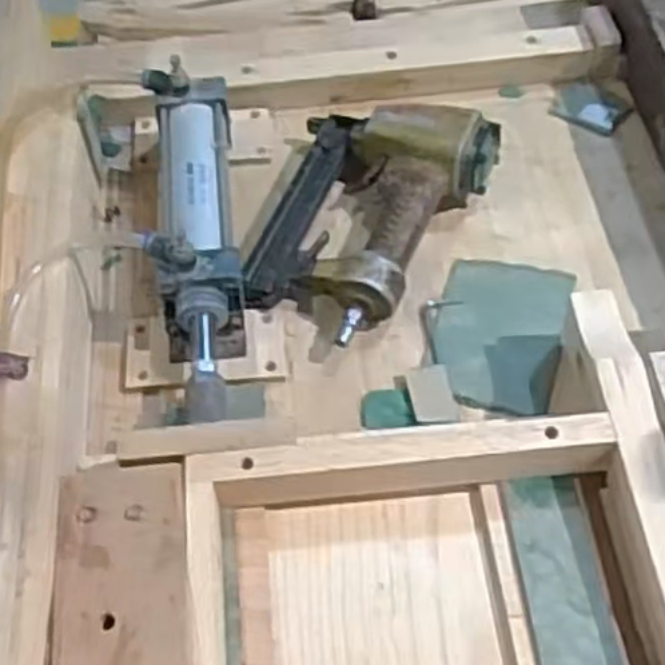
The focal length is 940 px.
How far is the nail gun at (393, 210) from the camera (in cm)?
74.5
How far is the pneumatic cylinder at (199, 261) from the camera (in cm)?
72.8
